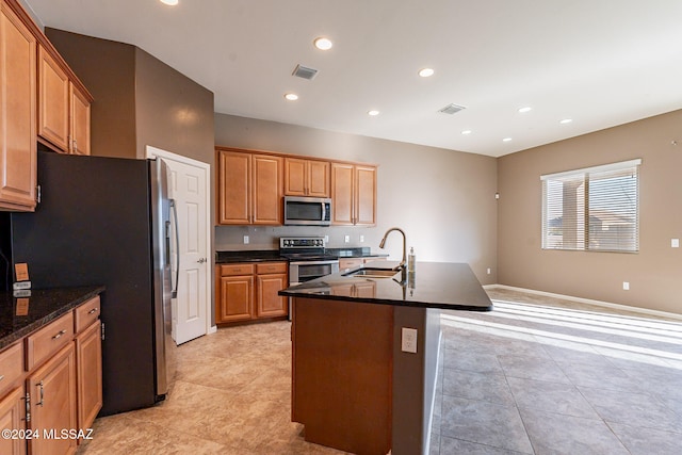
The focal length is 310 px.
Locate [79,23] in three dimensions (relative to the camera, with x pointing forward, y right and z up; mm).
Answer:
(2488, -2119, 1649)

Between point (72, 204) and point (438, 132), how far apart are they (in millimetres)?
5047

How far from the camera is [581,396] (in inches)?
91.4

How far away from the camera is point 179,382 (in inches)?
99.8

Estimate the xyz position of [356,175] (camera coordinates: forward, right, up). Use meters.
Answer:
(5.02, 0.25, 0.85)

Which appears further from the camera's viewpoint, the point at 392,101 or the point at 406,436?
the point at 392,101

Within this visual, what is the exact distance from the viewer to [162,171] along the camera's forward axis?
2.24 metres

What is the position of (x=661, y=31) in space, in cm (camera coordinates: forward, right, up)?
(254, 265, 162)

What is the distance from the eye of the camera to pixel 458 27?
2.51m

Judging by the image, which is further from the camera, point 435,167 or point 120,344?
point 435,167

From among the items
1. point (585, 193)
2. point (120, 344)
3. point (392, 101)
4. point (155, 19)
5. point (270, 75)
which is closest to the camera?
point (120, 344)

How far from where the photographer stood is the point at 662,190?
4426mm

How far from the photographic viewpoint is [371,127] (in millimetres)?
5094

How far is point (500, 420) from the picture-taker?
2.03 metres

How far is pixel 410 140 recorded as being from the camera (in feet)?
19.2

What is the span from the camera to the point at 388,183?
577cm

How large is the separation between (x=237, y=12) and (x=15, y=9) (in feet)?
4.25

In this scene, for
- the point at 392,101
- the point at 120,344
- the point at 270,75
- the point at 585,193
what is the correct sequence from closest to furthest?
the point at 120,344 < the point at 270,75 < the point at 392,101 < the point at 585,193

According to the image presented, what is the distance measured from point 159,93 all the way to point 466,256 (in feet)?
19.7

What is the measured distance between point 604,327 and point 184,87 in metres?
5.85

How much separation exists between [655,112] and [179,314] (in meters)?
6.80

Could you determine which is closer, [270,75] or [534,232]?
[270,75]

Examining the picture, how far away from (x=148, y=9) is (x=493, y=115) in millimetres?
4274
